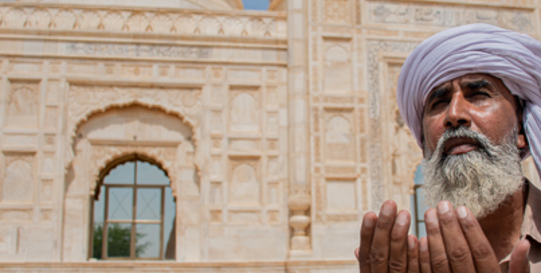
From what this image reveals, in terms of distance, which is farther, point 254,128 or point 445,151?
point 254,128

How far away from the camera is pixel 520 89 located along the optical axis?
1.42 meters

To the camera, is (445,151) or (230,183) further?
(230,183)

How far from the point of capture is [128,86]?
11410mm

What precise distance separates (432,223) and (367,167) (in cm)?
1016

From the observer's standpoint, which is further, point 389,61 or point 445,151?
point 389,61

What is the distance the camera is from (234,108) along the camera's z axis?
451 inches

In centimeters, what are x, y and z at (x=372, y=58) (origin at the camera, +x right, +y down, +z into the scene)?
(175, -134, 1148)

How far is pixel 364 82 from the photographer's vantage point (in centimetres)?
1137

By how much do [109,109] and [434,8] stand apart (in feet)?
19.2

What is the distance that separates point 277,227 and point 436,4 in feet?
15.9

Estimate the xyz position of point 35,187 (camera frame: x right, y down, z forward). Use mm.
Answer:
(-3634, 790, 10960)

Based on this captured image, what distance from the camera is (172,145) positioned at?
37.7 ft

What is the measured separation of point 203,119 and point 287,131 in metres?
1.41

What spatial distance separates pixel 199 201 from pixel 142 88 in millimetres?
2086

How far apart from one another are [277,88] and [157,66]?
6.61 feet

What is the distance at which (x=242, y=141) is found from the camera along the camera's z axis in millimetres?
11307

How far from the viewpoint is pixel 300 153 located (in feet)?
36.1

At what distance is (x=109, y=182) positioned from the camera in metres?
11.8

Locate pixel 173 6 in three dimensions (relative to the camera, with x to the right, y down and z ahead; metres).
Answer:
(-1.91, -2.59, 13.63)

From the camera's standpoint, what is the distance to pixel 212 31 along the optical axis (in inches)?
460
